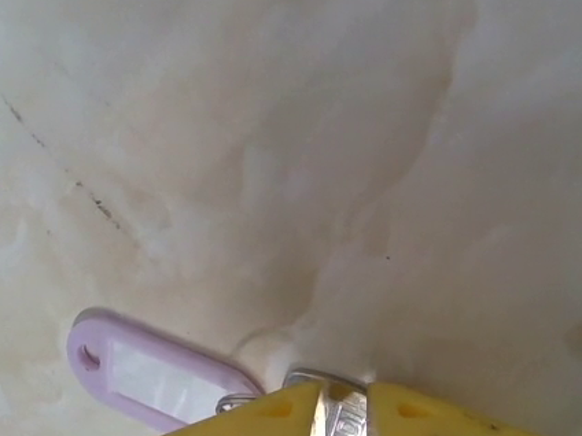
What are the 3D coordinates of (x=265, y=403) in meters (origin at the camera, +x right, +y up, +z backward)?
(-0.004, -0.028, -0.082)

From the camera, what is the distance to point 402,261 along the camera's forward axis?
8.4 centimetres

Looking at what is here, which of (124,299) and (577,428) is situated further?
(124,299)

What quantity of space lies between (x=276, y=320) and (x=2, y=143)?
0.214 feet

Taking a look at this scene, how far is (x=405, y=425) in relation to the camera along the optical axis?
7.3 cm

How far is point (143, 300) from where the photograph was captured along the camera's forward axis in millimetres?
112

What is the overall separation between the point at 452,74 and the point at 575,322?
41 mm

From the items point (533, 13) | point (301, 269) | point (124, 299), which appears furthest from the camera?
point (124, 299)

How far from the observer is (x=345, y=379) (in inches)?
3.84

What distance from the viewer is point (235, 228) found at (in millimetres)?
96

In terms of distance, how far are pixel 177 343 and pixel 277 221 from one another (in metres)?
0.038

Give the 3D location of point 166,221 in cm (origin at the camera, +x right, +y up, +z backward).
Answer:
(-2.2, -0.1, -10.1)

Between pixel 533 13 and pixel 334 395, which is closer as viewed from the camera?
pixel 533 13

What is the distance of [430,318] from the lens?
8.6 centimetres

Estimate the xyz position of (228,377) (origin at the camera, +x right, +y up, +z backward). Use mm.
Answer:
(-12, -32, -109)

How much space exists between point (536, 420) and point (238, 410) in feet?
0.156

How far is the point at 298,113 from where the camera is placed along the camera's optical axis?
0.271ft

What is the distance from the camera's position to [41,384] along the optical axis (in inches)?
5.41

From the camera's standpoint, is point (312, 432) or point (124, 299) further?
point (124, 299)

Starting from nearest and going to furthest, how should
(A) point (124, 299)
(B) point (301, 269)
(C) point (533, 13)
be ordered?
(C) point (533, 13), (B) point (301, 269), (A) point (124, 299)

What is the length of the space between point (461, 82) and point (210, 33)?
0.128ft

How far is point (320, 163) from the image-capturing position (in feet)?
0.276

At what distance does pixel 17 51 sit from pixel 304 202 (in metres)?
0.060
